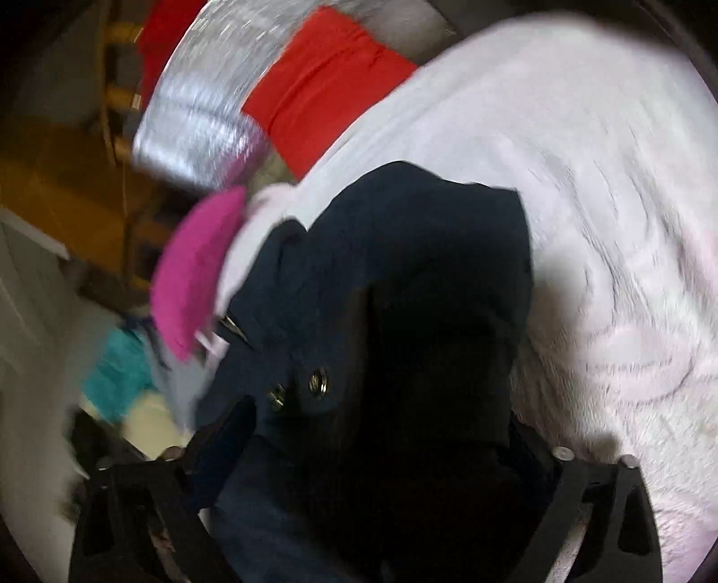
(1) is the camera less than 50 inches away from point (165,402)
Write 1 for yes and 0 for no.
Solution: 1
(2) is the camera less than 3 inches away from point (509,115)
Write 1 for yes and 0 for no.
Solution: 0
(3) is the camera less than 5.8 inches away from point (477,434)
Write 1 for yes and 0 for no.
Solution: 1
